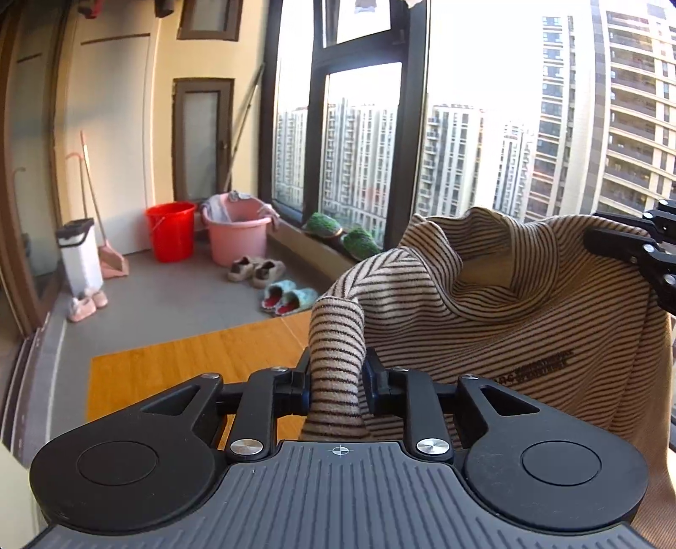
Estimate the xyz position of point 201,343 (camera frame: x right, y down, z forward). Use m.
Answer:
(-0.163, 0.079, 0.352)

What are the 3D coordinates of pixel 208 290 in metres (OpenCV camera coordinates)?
(-0.641, 0.062, 1.508)

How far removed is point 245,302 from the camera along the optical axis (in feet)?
4.70

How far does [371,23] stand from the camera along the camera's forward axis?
1.03 m

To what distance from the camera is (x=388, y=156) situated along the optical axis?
1232 millimetres

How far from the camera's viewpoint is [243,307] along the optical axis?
4.567 ft

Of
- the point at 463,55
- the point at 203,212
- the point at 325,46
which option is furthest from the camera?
the point at 203,212

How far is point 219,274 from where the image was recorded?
1676 mm

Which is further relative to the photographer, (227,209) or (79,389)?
(227,209)

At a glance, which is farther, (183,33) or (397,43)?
(183,33)

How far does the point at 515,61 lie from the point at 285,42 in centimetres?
163.6

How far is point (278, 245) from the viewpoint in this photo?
194.4 cm

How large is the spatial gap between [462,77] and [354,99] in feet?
1.94

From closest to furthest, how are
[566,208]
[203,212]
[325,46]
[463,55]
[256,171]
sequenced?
[566,208]
[463,55]
[325,46]
[203,212]
[256,171]

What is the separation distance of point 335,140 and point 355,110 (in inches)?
8.47

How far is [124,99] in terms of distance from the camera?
4.565 feet

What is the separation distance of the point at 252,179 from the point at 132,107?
1039 millimetres

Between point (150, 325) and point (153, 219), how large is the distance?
2.524 feet

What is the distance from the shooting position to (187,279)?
5.238ft

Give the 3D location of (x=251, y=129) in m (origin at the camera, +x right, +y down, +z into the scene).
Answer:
(-0.599, -1.052, 2.000)

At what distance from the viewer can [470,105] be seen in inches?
35.37

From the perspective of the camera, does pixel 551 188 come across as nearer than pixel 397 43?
Yes

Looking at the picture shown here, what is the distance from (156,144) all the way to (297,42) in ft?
3.68
